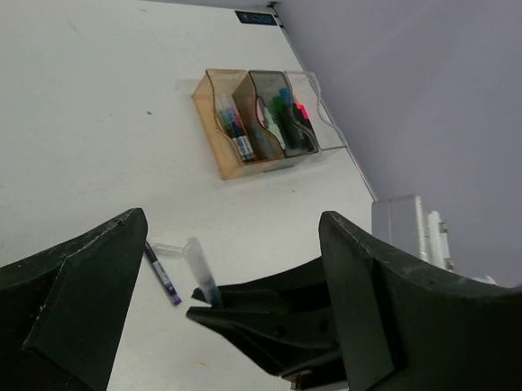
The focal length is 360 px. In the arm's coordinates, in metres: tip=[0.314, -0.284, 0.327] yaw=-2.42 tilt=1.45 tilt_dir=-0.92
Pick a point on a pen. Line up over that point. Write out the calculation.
Pen: at (161, 274)
Going straight down, the gripper lands at: (86, 319)
Gap right in the image ≈ 0.072 m
Gap up in the image ≈ 0.058 m
Image right, in the arm's axes = (cos(yaw), sin(yaw)) = (cos(-2.42), sin(-2.42)) = (-0.751, -0.661)
Image up, in the arm's axes = (-sin(yaw), cos(yaw)) = (0.661, -0.751)
Move = gap right × image right + gap up × image up = 0.072 × (-0.751, -0.661) + 0.058 × (0.661, -0.751) = (-0.016, -0.091) m
Goal = tip + move = (0.314, -0.284) + (-0.016, -0.091) = (0.298, -0.375) m
Distance to move = √((-0.016)² + (-0.091)²) = 0.092 m
Lined up to begin with (within 0.02 m)? 0.092 ≥ 0.02, so no
